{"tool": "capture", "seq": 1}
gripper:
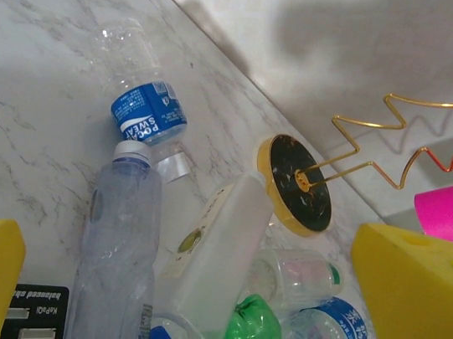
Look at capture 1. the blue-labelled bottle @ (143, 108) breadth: 6.1 cm
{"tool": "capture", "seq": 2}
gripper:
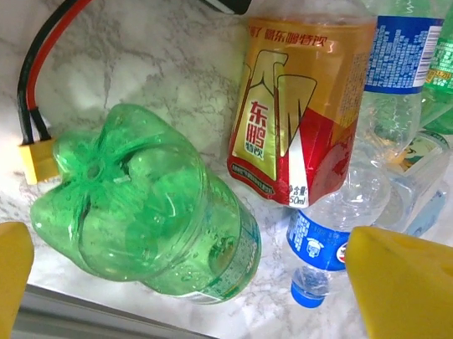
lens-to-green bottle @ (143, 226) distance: 10.9 cm
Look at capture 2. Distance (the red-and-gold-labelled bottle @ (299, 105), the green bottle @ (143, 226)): 8.9 cm
